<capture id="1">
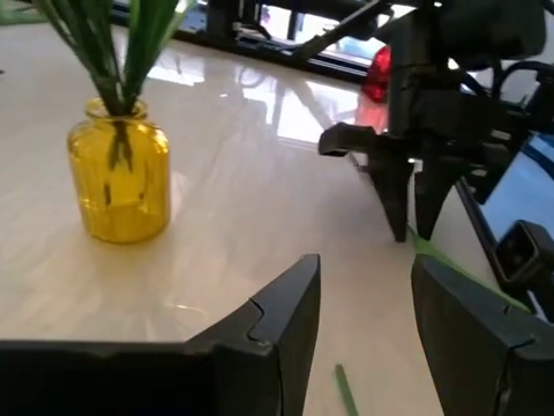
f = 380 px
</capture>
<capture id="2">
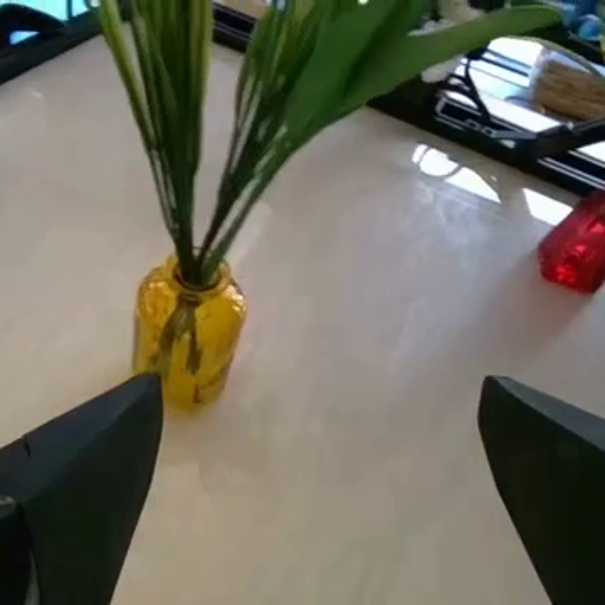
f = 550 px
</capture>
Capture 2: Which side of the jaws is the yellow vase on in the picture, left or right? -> left
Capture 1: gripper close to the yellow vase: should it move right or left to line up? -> left
